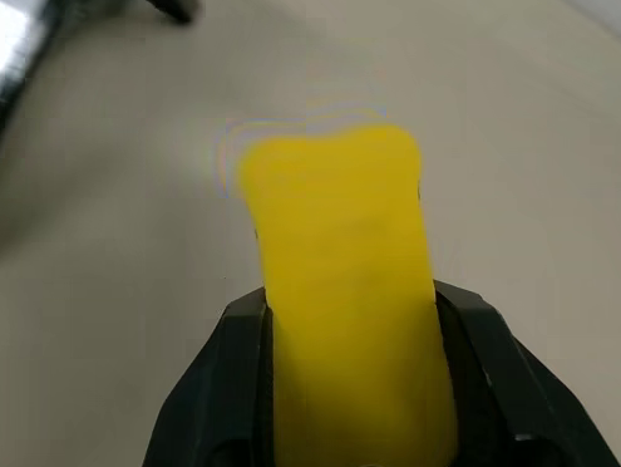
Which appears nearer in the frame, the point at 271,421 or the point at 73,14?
the point at 271,421

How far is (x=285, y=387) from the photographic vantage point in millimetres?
79

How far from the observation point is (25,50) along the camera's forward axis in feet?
0.479

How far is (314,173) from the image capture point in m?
0.097

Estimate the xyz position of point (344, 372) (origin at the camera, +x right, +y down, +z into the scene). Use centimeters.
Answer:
(0.5, 2.3, 8.0)

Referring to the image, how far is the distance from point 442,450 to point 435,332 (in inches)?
0.73

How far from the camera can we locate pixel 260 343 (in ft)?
0.241

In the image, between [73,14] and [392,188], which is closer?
[392,188]

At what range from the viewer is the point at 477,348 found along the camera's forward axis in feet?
0.234

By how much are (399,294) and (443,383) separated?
0.054ft

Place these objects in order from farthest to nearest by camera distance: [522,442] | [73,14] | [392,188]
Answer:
[73,14] → [392,188] → [522,442]

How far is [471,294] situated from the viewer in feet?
0.288

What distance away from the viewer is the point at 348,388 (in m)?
0.079

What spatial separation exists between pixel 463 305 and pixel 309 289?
2.6 cm

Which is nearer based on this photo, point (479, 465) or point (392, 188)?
point (479, 465)

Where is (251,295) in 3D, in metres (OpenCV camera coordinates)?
(-0.011, 0.011, 0.090)

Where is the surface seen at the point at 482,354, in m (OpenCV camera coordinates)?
(0.024, 0.017, 0.070)

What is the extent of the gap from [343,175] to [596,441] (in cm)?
6.0

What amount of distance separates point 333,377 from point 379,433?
11mm

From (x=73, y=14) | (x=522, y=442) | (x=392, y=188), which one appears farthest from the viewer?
(x=73, y=14)

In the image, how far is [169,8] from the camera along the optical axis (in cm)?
23.1

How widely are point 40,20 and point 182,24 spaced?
0.321 feet

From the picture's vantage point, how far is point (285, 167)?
3.86 inches
